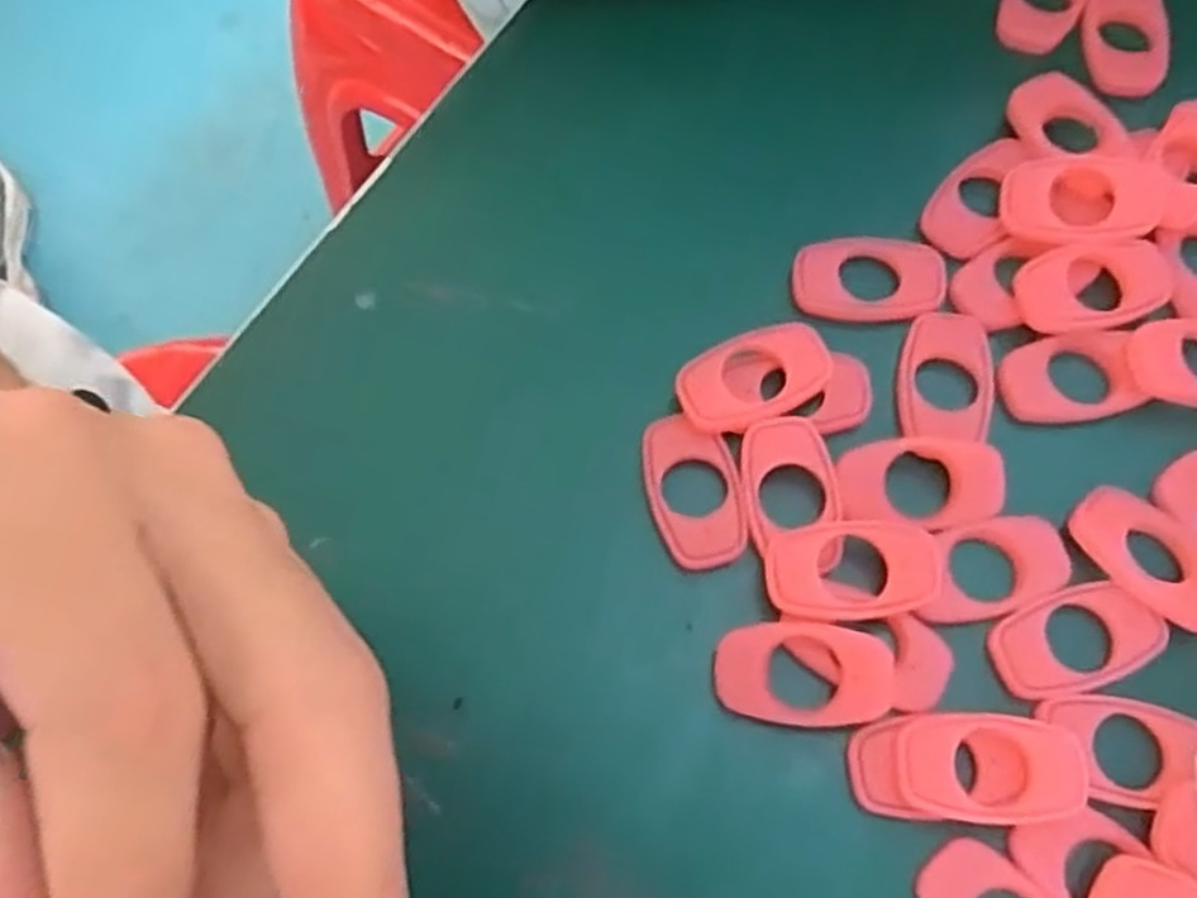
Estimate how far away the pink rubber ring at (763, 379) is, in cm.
20.7
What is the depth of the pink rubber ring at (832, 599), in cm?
19.2
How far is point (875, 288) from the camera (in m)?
0.22
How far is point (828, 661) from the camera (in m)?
0.18
